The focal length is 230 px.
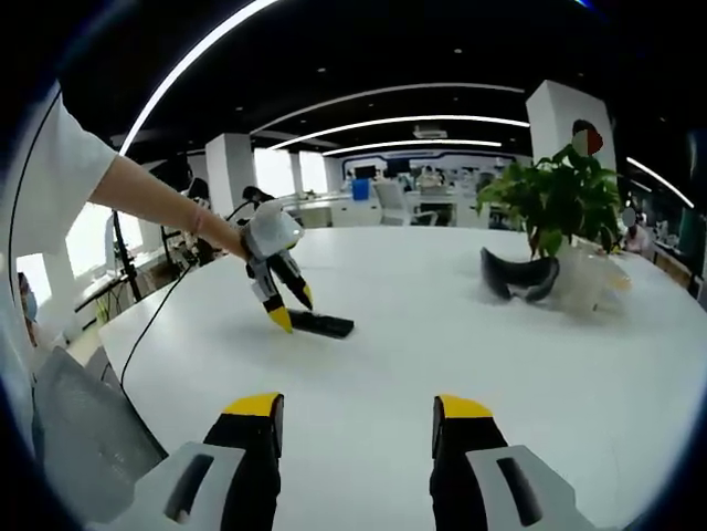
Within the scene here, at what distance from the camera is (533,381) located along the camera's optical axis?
20.8 centimetres

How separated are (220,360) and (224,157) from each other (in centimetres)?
390.1

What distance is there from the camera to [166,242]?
1.49m

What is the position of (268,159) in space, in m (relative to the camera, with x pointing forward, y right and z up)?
(4.388, -1.905, 2.725)

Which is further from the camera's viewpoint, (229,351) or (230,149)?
(230,149)

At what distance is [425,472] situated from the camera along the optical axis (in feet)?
0.48

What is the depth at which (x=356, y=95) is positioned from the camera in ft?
9.03

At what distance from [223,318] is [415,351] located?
0.39 m

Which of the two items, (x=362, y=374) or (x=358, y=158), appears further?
(x=358, y=158)

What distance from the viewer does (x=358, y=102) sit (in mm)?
3040

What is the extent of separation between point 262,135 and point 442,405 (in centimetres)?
517.3

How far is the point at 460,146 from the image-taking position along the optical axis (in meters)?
4.51

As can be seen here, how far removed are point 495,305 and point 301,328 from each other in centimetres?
35.0

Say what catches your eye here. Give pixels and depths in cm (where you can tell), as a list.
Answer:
- table [497, 354]: 26.7 cm
- grey chair [88, 443]
- potted plant [559, 199]

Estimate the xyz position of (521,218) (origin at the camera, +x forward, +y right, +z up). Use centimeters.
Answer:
(38.6, 35.0, 13.6)

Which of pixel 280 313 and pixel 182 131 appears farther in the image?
pixel 182 131

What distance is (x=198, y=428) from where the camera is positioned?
0.623 feet

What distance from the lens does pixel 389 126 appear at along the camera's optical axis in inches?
176.22
